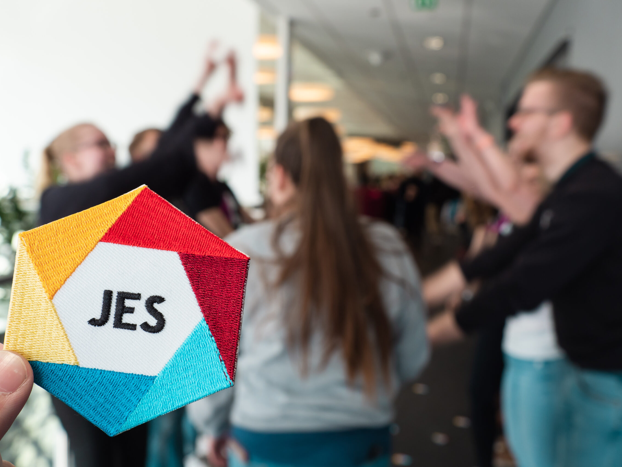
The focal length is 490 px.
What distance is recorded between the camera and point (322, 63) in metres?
8.87

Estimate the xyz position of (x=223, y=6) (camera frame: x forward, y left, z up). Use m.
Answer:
(5.09, 0.91, 2.38)

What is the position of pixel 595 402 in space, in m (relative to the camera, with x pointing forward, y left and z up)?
(1.41, -0.80, -0.48)

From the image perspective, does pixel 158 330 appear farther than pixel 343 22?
No

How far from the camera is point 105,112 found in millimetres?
3814

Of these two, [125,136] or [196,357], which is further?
[125,136]

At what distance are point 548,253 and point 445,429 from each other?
2.31 meters

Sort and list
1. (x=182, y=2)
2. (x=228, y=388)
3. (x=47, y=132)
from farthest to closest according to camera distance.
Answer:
1. (x=182, y=2)
2. (x=47, y=132)
3. (x=228, y=388)

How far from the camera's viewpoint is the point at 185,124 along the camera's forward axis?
4.05ft

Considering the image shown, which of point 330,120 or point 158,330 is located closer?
point 158,330

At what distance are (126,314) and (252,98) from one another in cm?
563

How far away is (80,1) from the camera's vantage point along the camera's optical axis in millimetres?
3700

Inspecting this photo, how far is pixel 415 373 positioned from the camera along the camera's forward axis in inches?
55.2

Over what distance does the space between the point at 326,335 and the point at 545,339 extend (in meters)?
1.05

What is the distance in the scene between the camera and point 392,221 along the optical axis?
1095cm

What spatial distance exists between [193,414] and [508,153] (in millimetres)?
1688

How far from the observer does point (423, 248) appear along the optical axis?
11565 mm

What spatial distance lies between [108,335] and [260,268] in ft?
2.89

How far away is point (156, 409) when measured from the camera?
28 centimetres

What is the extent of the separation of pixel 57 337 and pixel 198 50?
4699mm

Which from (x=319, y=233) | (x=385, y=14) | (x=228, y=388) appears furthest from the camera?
(x=385, y=14)

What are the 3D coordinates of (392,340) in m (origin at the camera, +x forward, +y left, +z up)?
(1.33, -0.22, -0.29)

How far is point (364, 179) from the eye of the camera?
507 inches
